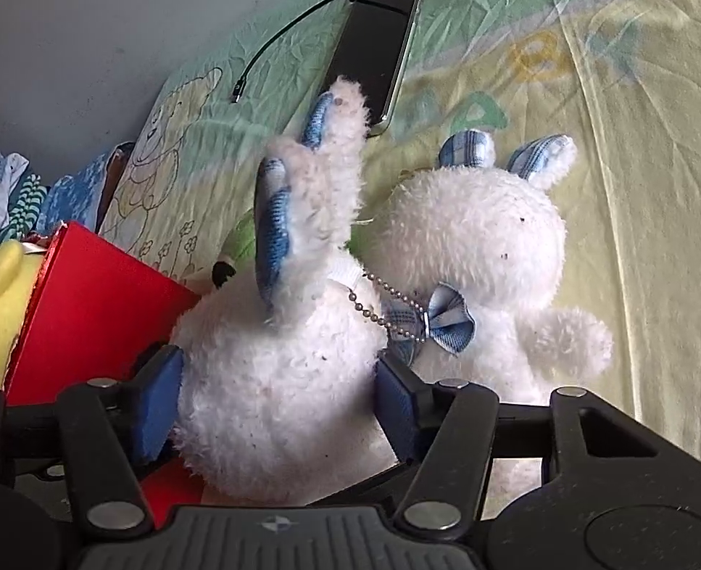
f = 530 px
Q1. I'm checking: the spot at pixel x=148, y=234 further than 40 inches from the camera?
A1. No

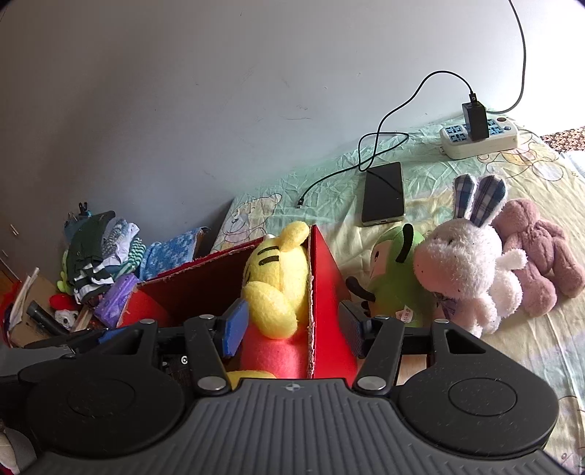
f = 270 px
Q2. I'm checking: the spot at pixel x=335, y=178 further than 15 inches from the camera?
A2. Yes

